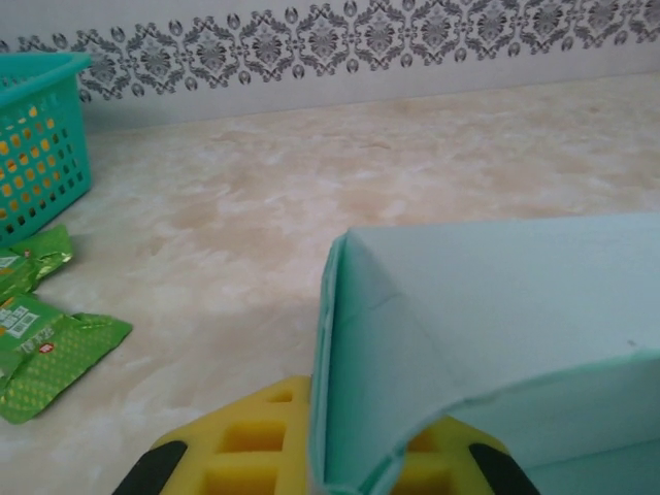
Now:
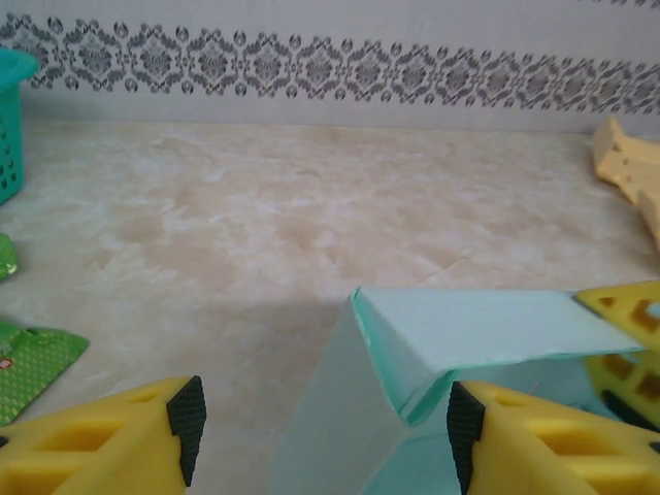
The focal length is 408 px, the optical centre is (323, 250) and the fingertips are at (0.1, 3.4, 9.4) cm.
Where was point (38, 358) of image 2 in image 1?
[80, 343]
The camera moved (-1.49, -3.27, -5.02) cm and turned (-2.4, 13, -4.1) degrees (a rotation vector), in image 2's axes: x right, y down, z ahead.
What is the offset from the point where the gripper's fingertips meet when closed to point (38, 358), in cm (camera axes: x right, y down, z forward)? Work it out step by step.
Same point in image 1: (80, 343)
Lens distortion: small
Without the rotation = (80, 343) rotated by (2.4, -13, 4.1) degrees = (-72, 317)
Parallax in x = -72 - 38 = -110 px
Pixels from centre = -72 - 323 = -395 px
Depth = (focal length · move right - pixels from centre · move ahead) / parallax = (408 · (-1.49) - (-395) · (-5.02)) / (-110) = (-607.92 - 1982.9) / (-110) = -2590.82 / (-110) = 23.6 cm
Right of the camera ≈ -16.8 cm
Down from the camera ≈ 6.3 cm
From the fingertips = (right, down, depth) - fingertips = (-16.8, 6.3, 23.6) - (0.1, 3.4, 9.4) = (-16.9, 2.9, 14.2) cm
Would closing now pinch that exact spot? no
